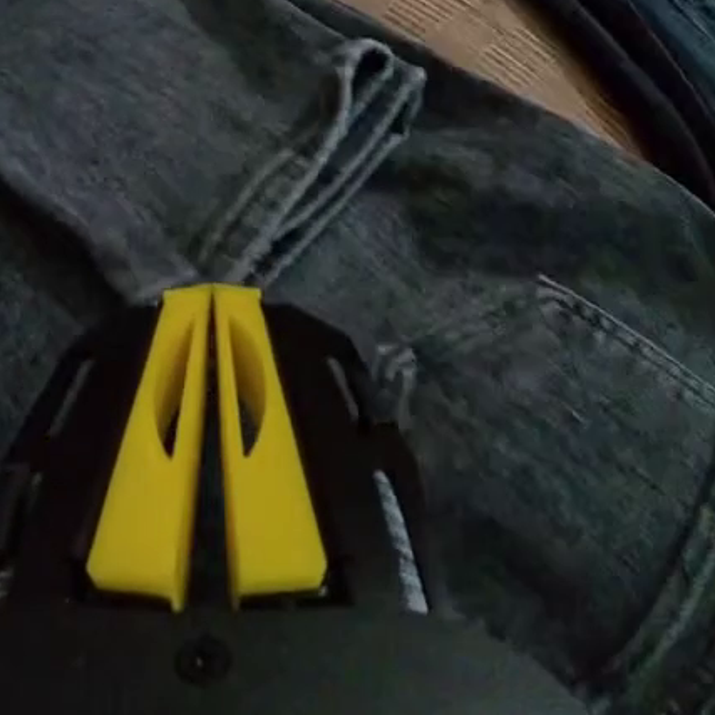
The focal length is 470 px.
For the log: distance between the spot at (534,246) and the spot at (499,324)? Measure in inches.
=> ~1.7 in
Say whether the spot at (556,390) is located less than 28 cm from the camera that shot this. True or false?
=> true
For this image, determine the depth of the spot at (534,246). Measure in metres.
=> Maybe 0.218 m.
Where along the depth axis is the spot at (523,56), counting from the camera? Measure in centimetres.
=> Close to 26.2 cm.
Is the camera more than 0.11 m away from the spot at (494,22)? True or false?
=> true
